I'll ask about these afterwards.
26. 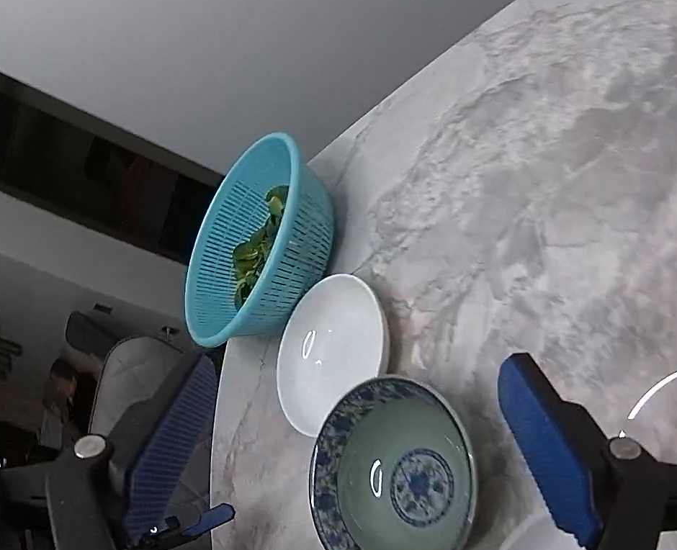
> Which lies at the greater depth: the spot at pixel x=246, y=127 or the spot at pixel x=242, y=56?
the spot at pixel x=246, y=127
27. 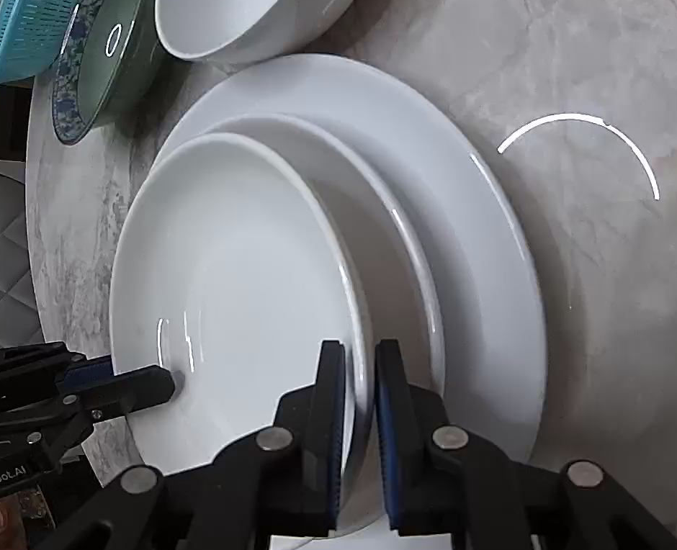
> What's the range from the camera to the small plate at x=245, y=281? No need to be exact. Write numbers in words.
seven inches
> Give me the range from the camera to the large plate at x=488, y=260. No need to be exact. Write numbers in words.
four inches
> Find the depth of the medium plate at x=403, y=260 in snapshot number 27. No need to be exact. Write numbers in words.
five inches
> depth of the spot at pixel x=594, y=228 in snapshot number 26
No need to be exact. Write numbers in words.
ten inches
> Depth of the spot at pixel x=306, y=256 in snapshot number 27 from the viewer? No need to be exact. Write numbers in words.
six inches
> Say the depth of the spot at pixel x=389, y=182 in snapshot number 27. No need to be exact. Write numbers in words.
five inches
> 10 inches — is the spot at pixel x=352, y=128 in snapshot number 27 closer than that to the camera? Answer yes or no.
yes
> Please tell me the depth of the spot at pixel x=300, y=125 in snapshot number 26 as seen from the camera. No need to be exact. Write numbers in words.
thirty-nine inches
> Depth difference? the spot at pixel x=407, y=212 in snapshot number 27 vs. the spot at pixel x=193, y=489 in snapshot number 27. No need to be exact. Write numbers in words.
two inches
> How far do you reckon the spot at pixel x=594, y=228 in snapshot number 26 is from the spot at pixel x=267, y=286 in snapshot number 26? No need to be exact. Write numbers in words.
eleven inches
